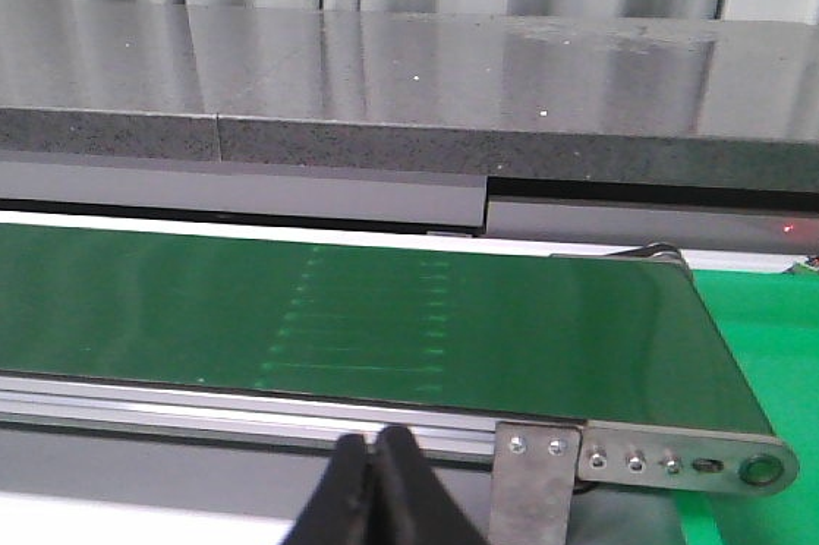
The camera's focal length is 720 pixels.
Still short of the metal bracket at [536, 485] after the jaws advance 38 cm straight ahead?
nope
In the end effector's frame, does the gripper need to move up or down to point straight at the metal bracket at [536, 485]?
down
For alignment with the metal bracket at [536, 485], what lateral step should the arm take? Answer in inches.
2.7 to the right
